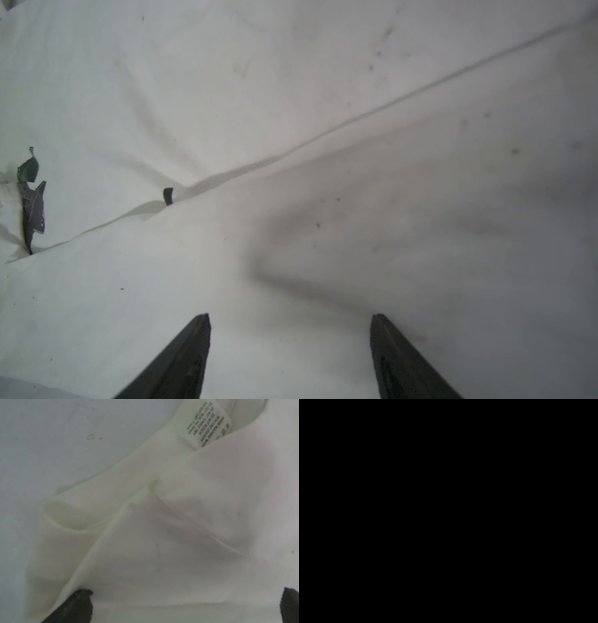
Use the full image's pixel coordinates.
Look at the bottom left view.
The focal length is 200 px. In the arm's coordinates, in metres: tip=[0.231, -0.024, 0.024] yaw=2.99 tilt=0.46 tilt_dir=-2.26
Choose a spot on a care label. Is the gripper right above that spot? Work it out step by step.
Care label: pixel (208, 425)
Spot straight below the gripper: (170, 582)
Offset right in the image ≈ 0.021 m
Offset up in the image ≈ 0.080 m
Image right, in the arm's axes = (cos(yaw), sin(yaw)) = (cos(2.99), sin(2.99)) = (-0.989, 0.151)
Image up, in the arm's axes = (-sin(yaw), cos(yaw)) = (-0.151, -0.989)
Move = offset right × image right + offset up × image up = 0.021 × (-0.989, 0.151) + 0.080 × (-0.151, -0.989) = (-0.033, -0.076) m
Goal = tip + move = (0.231, -0.024) + (-0.033, -0.076) = (0.198, -0.100) m
Length of the move = √((-0.033)² + (-0.076)²) = 0.083 m
Lined up (within 0.02 m)? 0.083 ≥ 0.02, so no
